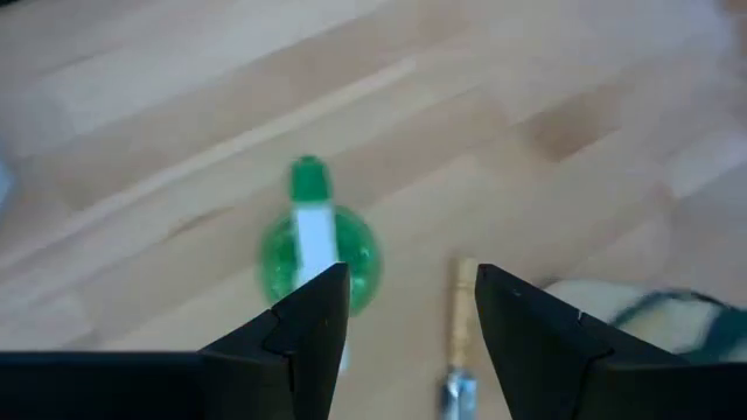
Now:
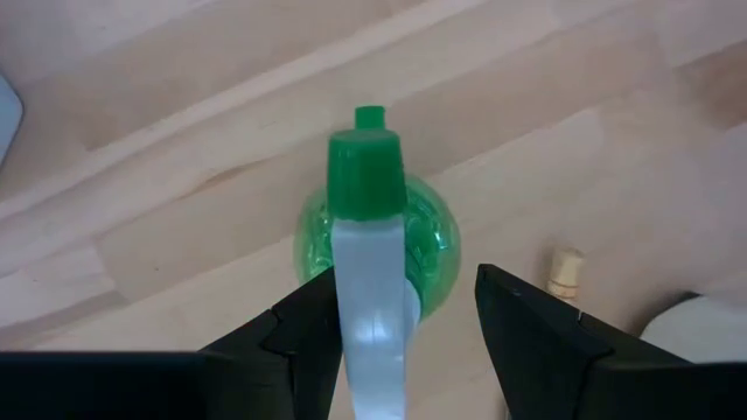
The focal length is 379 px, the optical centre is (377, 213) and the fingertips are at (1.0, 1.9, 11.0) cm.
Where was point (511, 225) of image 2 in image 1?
[423, 242]
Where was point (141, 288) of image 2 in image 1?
[118, 327]
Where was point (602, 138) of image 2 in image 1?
[479, 174]
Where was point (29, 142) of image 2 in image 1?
[18, 208]
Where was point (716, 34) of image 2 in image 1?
[536, 101]
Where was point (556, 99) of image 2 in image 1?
[442, 149]
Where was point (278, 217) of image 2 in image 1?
[240, 252]
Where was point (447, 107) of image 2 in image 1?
[368, 160]
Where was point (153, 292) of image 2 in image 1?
[130, 329]
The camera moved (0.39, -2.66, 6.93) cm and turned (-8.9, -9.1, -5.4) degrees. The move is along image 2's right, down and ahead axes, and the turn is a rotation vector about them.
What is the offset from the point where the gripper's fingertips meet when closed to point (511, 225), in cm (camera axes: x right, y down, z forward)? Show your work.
Match in image 1: (423, 242)
Lens distortion: small
With the camera's turn undone = (423, 242) rotated by (8.9, 9.1, 5.4) degrees = (486, 190)
Parallax in y = 190 - 225 = -35 px
Pixels from centre = 190 - 213 = -23 px
Depth = (focal length * move down - pixels from centre * move ahead) / parallax = (379 * (-2.66) - (-23) * 6.93) / (-35) = (-1008.14 - (-159.39)) / (-35) = -848.75 / (-35) = 24.2 cm
Right of the camera = (x - centre x) * depth / focal length = (511 - 377) * 24.2 / 379 = 8.6 cm
Down from the camera = (y - centre y) * depth / focal length = (225 - 213) * 24.2 / 379 = 0.8 cm
From the fingertips = (right, down, depth) - fingertips = (8.6, 0.8, 24.2) - (1.0, 1.9, 11.0) = (7.6, -1.1, 13.2) cm
Between the fingers? no
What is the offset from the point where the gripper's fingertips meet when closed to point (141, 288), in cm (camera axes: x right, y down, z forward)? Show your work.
Match in image 1: (118, 327)
Lens distortion: small
With the camera's turn undone = (118, 327) rotated by (8.9, 9.1, 5.4) degrees = (198, 239)
Parallax in x = 198 - 141 = 57 px
Pixels from centre = 198 - 377 = -179 px
Depth = (focal length * move right - pixels from centre * move ahead) / parallax = (379 * 0.39 - (-179) * 6.93) / 57 = (147.81 - (-1240.47)) / 57 = 1388.28 / 57 = 24.4 cm
Right of the camera = (x - centre x) * depth / focal length = (141 - 377) * 24.4 / 379 = -15.2 cm
Down from the camera = (y - centre y) * depth / focal length = (288 - 213) * 24.4 / 379 = 4.8 cm
From the fingertips = (right, down, depth) - fingertips = (-15.2, 4.8, 24.4) - (1.0, 1.9, 11.0) = (-16.2, 2.9, 13.4) cm
Between the fingers? no
